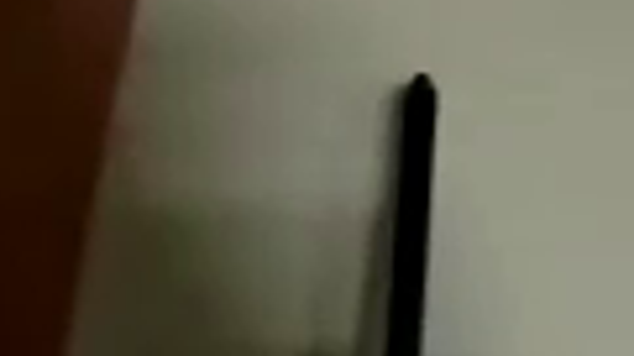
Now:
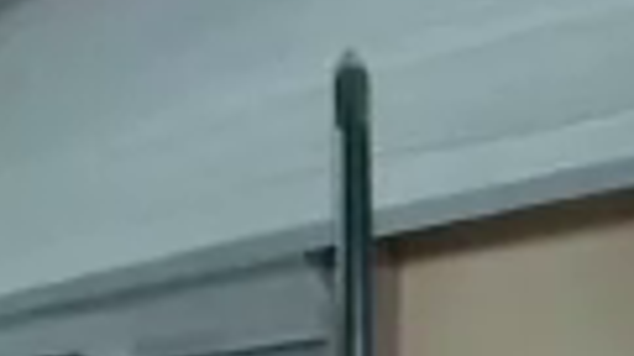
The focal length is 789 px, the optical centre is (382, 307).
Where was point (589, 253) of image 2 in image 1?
out of view
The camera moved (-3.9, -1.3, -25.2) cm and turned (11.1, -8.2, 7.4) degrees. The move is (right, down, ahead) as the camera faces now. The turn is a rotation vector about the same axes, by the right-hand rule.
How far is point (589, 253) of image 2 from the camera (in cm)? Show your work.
Same point in image 1: out of view, so can't triangulate
Estimated depth ≈ 37.3 cm
